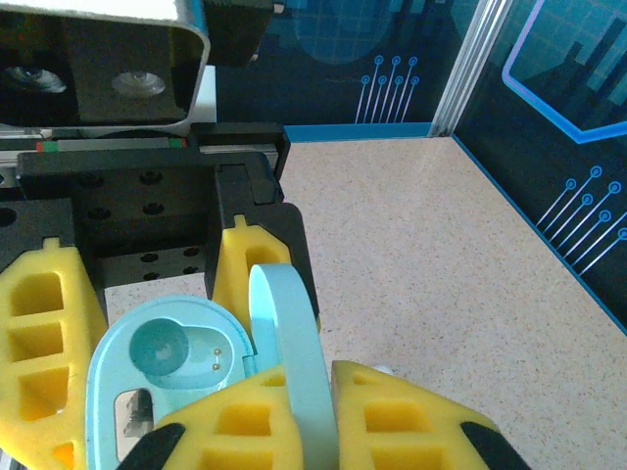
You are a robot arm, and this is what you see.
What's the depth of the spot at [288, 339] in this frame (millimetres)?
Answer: 73 millimetres
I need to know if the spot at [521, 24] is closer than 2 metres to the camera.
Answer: Yes
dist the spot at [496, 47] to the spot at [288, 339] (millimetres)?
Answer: 836 millimetres
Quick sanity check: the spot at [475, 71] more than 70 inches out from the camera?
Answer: No
